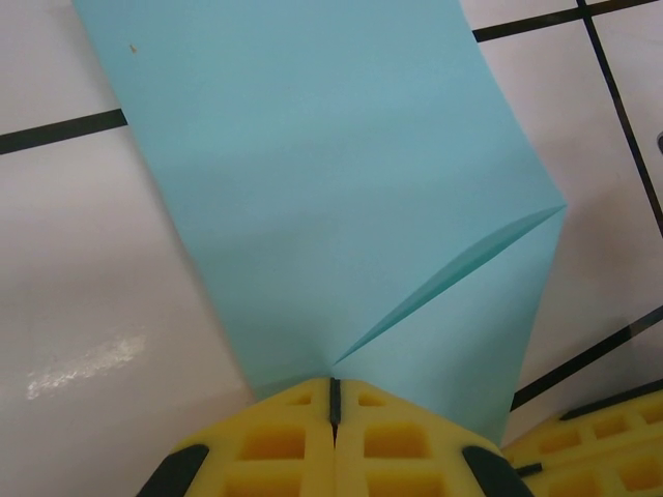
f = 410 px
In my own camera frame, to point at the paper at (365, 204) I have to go up.
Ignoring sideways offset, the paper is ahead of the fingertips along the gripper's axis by 3.0 cm.
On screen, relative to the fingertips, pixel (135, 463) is lower.
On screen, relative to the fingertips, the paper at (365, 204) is higher.
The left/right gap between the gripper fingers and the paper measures 0.7 cm to the right.
